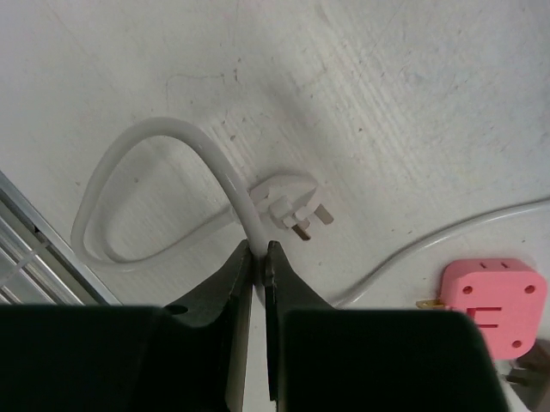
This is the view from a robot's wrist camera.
Question: What distance separates the spot at pixel (x=493, y=63) from the camera?
A. 37 cm
B. 17 cm
Answer: B.

Question: Under 38 cm from the camera, the spot at pixel (x=435, y=267)?
A. No
B. Yes
Answer: B.

Question: Calculate the distance from the spot at pixel (x=435, y=267) to the spot at pixel (x=404, y=77).
A. 20 cm
B. 12 cm
Answer: B.

Question: What distance separates the spot at pixel (x=427, y=41) from the spot at pixel (x=247, y=63)?
A. 39 cm
B. 9 cm
C. 19 cm
Answer: B.

Question: I'd like to know the distance between the spot at pixel (x=51, y=53) and the spot at pixel (x=271, y=208).
A. 25 cm
B. 15 cm
Answer: B.

